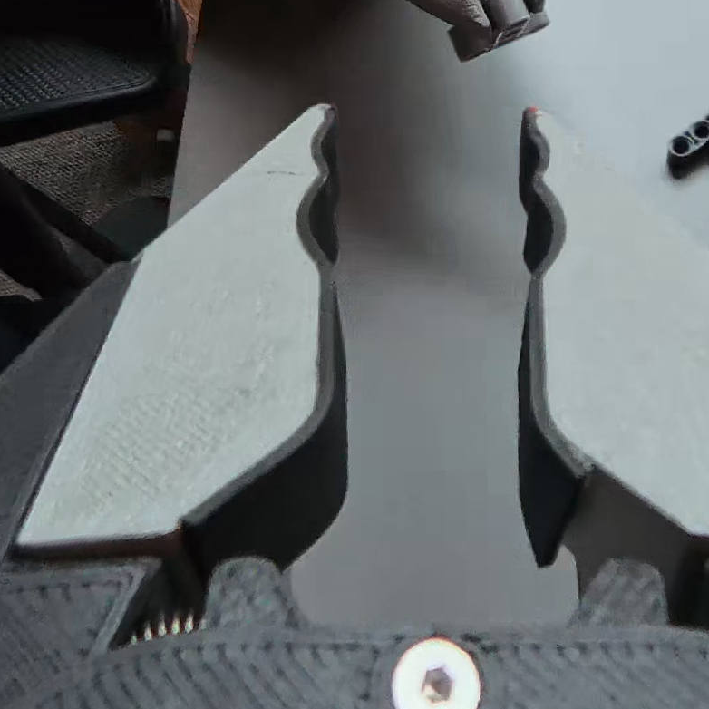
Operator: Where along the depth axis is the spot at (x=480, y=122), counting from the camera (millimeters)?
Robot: Around 229 millimeters
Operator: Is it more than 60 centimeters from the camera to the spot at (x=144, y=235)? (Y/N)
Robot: Y
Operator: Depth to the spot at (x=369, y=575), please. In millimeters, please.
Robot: Around 199 millimeters
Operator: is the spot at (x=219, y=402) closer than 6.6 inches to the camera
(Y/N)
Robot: Y
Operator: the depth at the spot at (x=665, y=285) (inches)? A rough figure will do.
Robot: Around 3 inches
